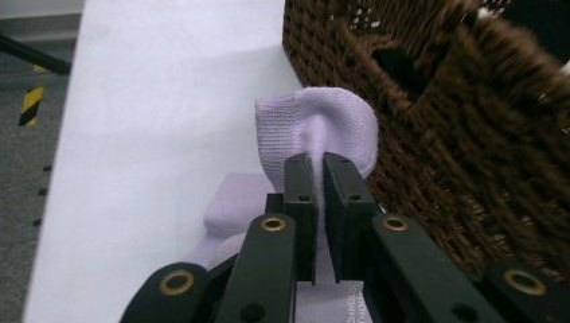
measured depth of the white table located at (153, 101): 22.9 cm
straight-line distance the spot at (67, 171) to the spot at (178, 197): 7.6 cm
camera range to the basket located at (472, 135): 10.7 cm
the spot at (155, 82) to the spot at (43, 230) depth separation: 7.4 cm
viewer distance to the lilac sock located at (323, 124): 9.9 cm
depth to the spot at (366, 140): 9.9 cm
the white table located at (153, 101)–the lilac sock located at (323, 124) distance: 17.8 cm
which farther the spot at (67, 171) vs the spot at (16, 19): The spot at (16, 19)
